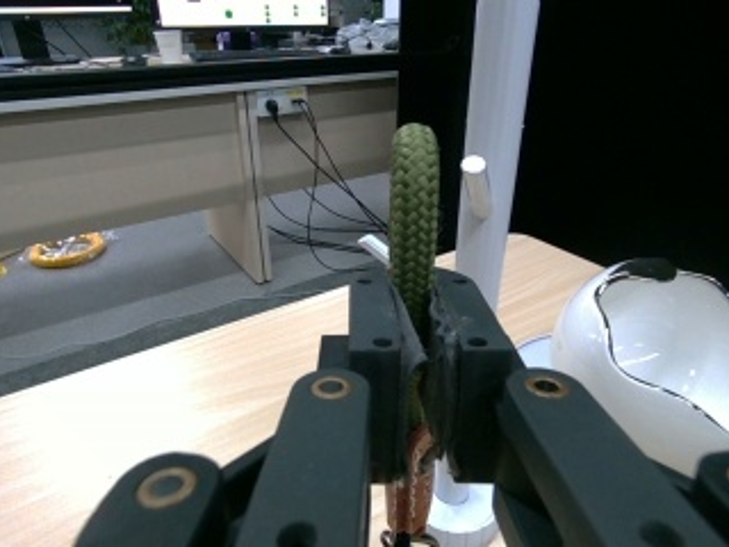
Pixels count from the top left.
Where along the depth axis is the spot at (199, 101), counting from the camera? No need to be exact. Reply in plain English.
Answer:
The camera sees the spot at (199, 101) at a depth of 1.5 m.
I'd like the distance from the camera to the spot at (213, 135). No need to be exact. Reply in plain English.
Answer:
Along the camera's viewing axis, the spot at (213, 135) is 1.5 m out.
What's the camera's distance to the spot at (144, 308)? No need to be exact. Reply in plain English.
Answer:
From the lens, the spot at (144, 308) is about 1.7 m away.
